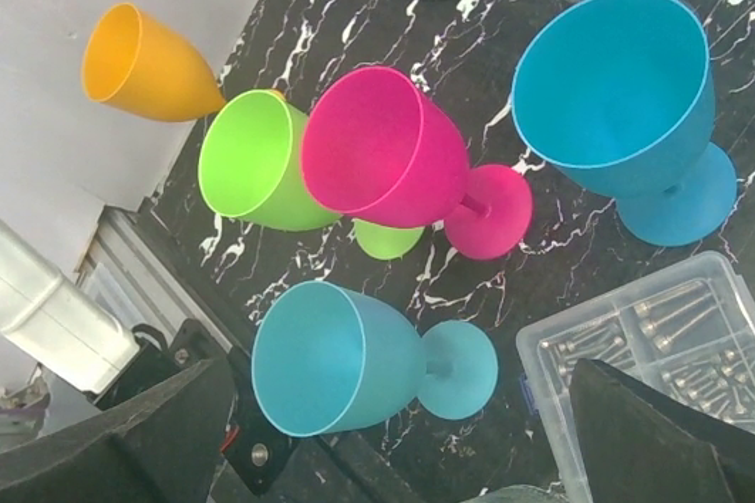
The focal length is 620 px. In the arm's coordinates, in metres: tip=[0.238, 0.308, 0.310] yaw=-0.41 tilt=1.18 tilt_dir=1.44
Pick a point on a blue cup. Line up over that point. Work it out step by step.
Blue cup: pixel (613, 100)
Spot straight below the gripper: (657, 405)
Offset right in the picture ≈ 0.015 m, after correcting for the viewing angle (in raw pixels, the point is left of the landing spot)
Offset up in the picture ≈ 0.156 m
Picture right, in the arm's axes = (cos(yaw), sin(yaw)) = (cos(-0.41), sin(-0.41)) = (0.917, -0.399)
Picture up, in the arm's axes = (-sin(yaw), cos(yaw)) = (0.399, 0.917)
Move = offset right × picture right + offset up × picture up = 0.015 × (0.917, -0.399) + 0.156 × (0.399, 0.917) = (0.076, 0.137) m
Target = tip + move = (0.238, 0.308) + (0.076, 0.137) = (0.314, 0.445) m
Distance to move = √(0.076² + 0.137²) = 0.157 m
Lined up before moving (within 0.02 m)? 0.157 ≥ 0.02, so no
